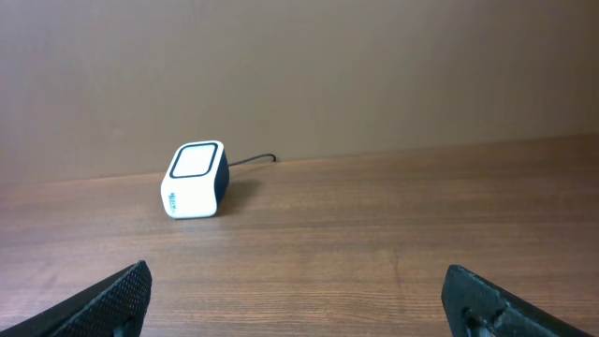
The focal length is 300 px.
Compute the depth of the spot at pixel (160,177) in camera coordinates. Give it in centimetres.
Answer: approximately 66.2 cm
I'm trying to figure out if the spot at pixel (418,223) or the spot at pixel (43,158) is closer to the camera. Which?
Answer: the spot at pixel (418,223)
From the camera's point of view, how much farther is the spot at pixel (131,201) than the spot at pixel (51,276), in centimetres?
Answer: approximately 17.1 cm
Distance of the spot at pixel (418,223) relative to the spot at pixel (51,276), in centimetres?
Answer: approximately 50.2 cm
